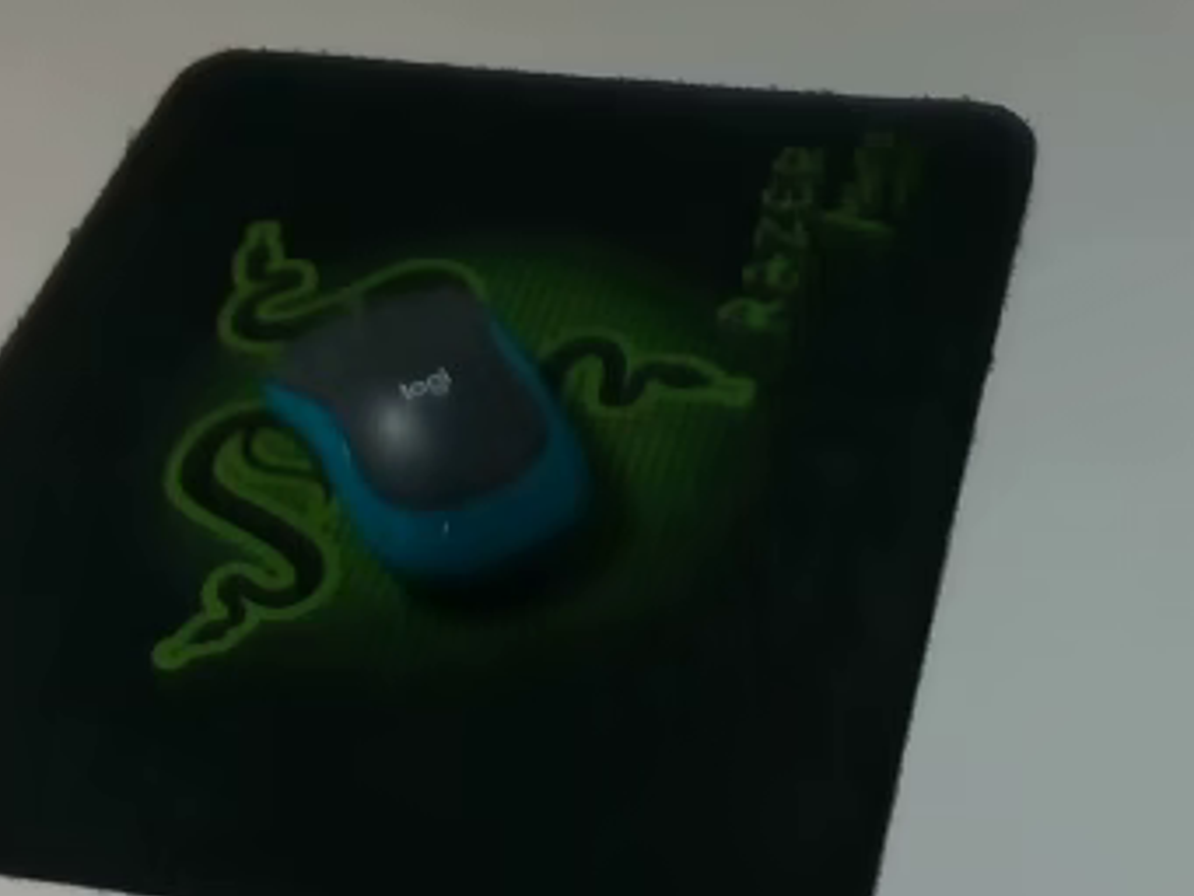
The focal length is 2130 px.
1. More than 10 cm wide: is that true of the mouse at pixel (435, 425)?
nope
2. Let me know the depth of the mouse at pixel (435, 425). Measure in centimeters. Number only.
46.5
